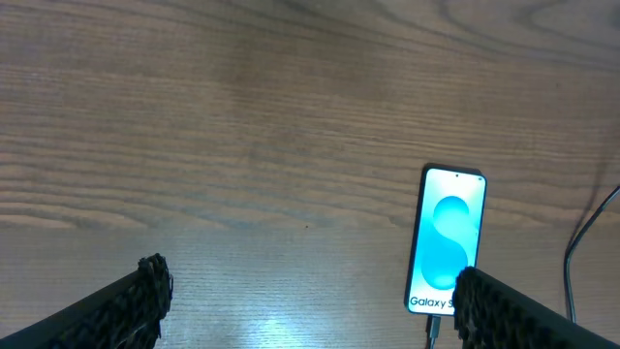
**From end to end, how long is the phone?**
16.2 centimeters

